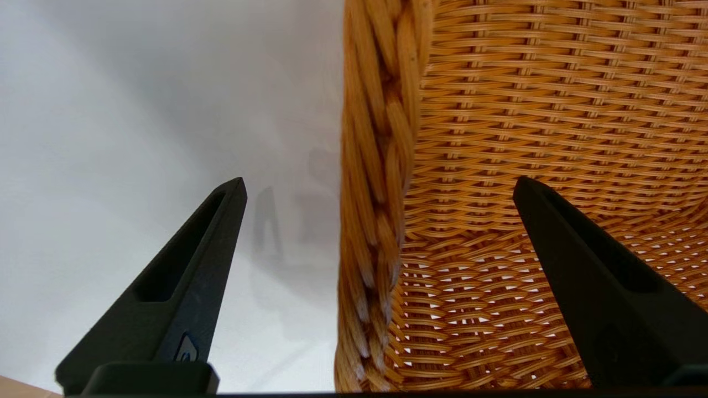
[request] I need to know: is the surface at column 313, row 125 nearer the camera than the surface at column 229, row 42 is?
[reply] No.
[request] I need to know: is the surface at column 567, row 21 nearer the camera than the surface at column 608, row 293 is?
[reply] No.
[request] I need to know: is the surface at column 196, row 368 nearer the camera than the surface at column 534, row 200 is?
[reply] Yes.
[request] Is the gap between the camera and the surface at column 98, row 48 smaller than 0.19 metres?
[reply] Yes.
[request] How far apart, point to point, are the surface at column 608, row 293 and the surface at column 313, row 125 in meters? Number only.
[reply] 0.121
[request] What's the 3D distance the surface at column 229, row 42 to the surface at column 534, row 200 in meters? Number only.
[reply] 0.120
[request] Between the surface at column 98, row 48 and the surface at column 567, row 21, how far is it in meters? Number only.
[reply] 0.184
